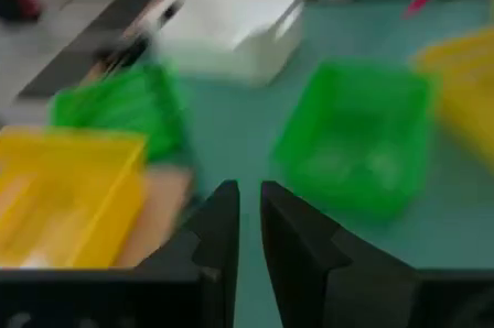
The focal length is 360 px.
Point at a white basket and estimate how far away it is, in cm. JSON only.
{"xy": [232, 45], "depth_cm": 42.3}
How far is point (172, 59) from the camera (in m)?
0.495
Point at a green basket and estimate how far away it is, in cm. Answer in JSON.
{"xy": [350, 155], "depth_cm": 34.5}
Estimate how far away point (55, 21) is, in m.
2.844
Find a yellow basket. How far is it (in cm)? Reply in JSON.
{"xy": [39, 206], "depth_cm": 33.5}
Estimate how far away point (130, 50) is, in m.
0.549
